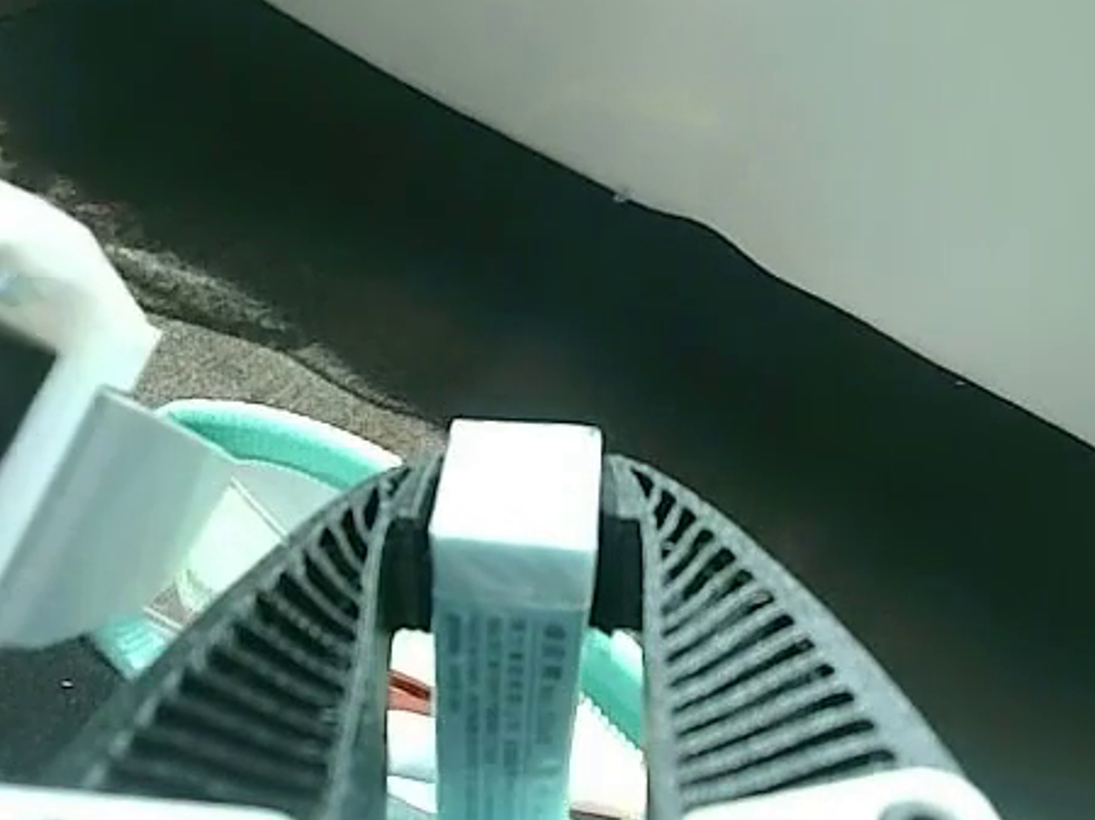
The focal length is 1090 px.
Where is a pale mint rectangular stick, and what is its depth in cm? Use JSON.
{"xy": [512, 658], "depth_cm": 12.4}
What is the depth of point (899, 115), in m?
0.422
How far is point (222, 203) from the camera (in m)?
0.505
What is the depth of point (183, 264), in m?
0.471
